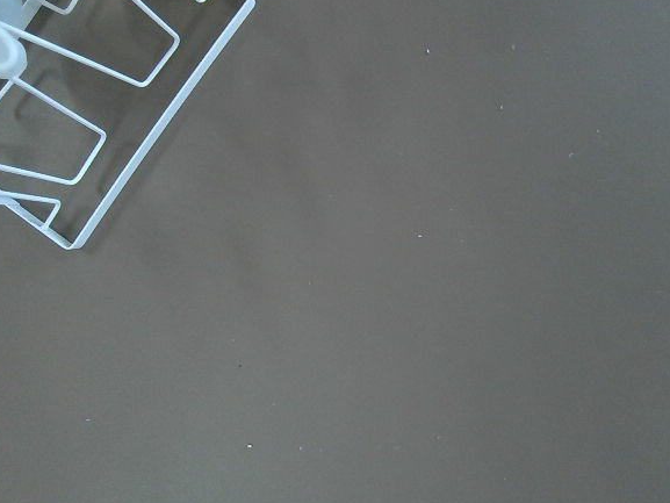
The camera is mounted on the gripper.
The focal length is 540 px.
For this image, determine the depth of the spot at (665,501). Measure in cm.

40.0 cm

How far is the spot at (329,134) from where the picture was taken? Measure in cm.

39.3 cm

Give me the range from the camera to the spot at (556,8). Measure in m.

0.382 m

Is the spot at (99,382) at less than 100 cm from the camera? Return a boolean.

true

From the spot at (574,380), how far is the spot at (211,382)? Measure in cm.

26.9 cm

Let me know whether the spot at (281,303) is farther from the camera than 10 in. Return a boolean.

true

